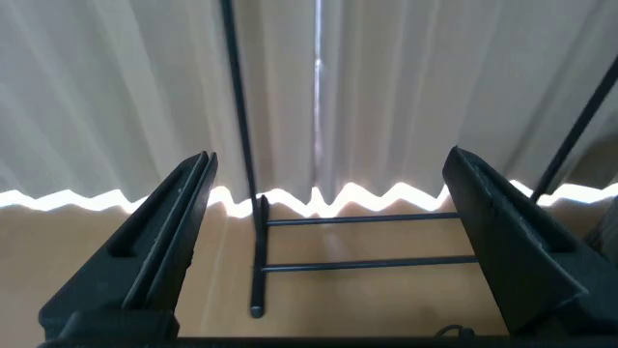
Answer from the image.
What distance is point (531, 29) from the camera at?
Around 0.726 m.

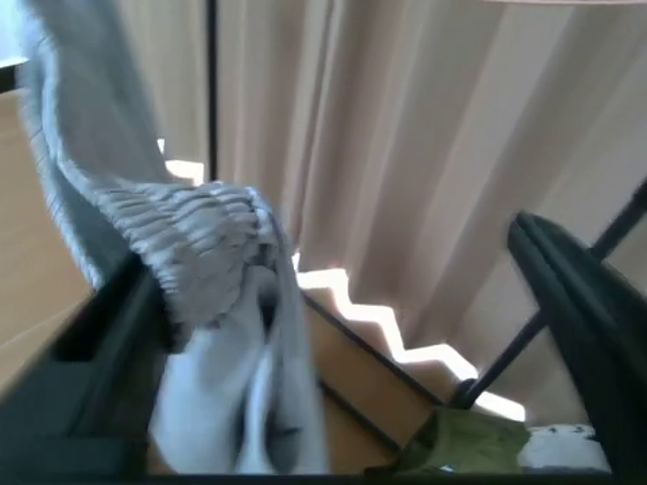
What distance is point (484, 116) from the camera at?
Around 0.707 m.

